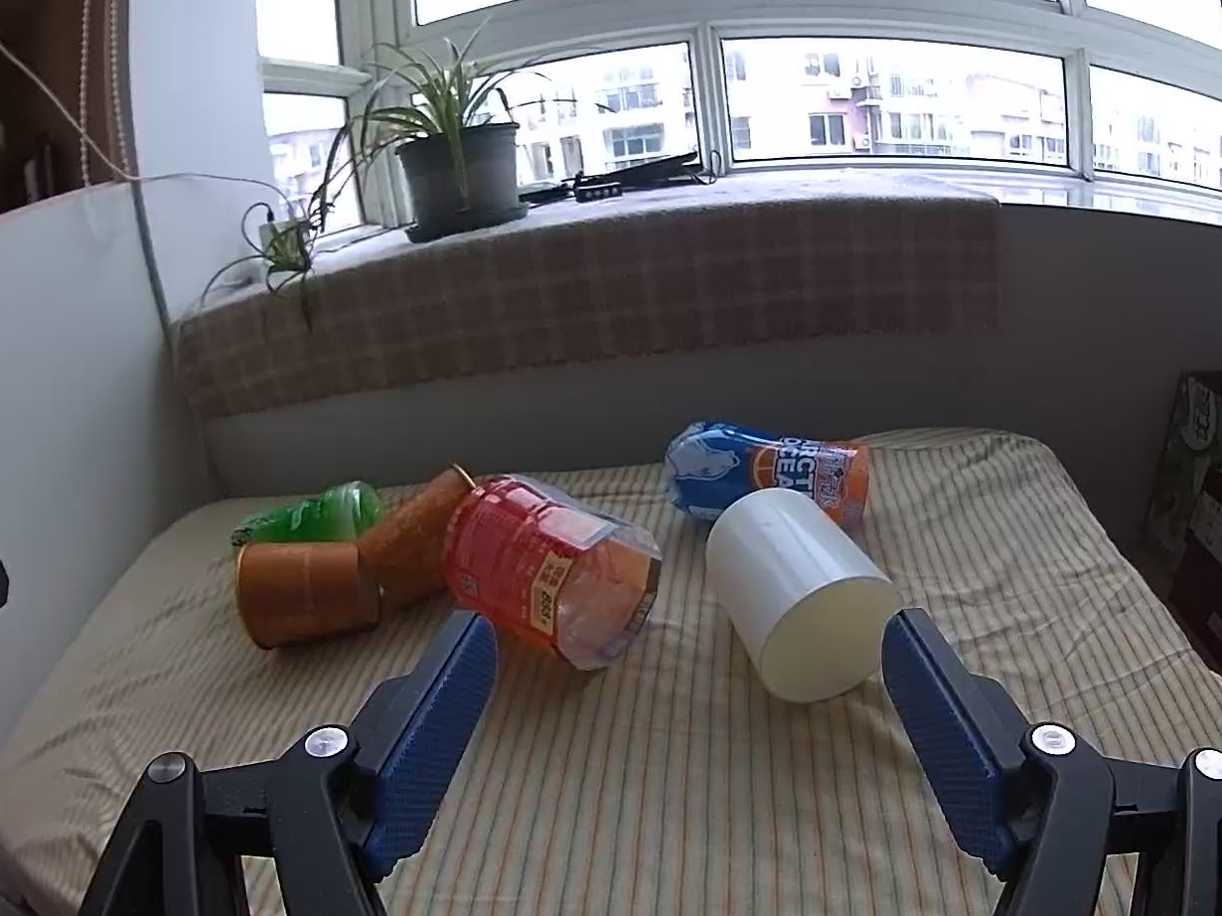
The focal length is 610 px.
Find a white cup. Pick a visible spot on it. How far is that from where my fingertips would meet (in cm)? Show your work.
Where the fingertips would meet: pixel (695, 623), depth ≈ 12.9 cm
White cup: pixel (809, 607), depth ≈ 24.3 cm
Ahead = object depth − fingertip depth = 24.3 − 12.9 = 11.4 cm
Right of the fingertips ≈ 4.8 cm
Down from the fingertips ≈ 2.6 cm
Distance = √(ahead² + right² + down²) = √(11.4² + 4.8² + 2.6²) = 12.6 cm
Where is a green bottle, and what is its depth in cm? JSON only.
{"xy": [334, 517], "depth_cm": 35.9}
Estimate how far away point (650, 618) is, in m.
0.336
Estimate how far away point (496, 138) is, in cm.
58.0
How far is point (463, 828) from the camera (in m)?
0.219
